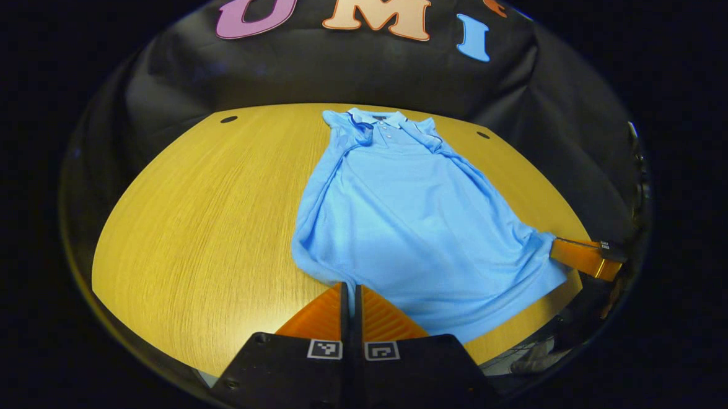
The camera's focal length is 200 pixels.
farther from viewpoint the wooden table near [206, 218] vs the surface at [401, 133] = The surface at [401, 133].
farther from viewpoint the surface at [372, 328] vs the blue shirt near [404, 218] = The blue shirt near [404, 218].
farther from viewpoint the surface at [276, 167] vs the surface at [401, 236] = The surface at [276, 167].
farther from viewpoint the surface at [272, 174] vs the surface at [468, 172] = The surface at [468, 172].
dist the wooden table near [206, 218] to the blue shirt near [404, 218] = 24.9 cm.
camera range to the surface at [285, 169] = 27.8 cm.
Euclidean distance the surface at [272, 174] to the surface at [276, 167] = 1.8 cm.
